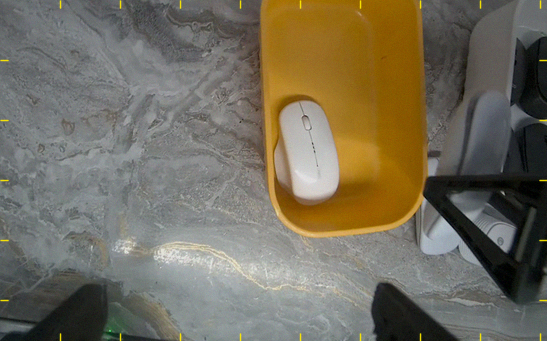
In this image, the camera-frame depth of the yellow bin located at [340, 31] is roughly 34.1 cm.
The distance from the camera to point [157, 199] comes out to 30.5 cm.
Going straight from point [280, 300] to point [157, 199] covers 18.2 cm.
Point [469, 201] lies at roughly 22.3 cm from the camera.
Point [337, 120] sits 35.1 cm from the camera.
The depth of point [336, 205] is 34.5 cm.
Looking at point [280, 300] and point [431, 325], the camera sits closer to point [431, 325].
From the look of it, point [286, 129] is 31.1 cm from the camera.
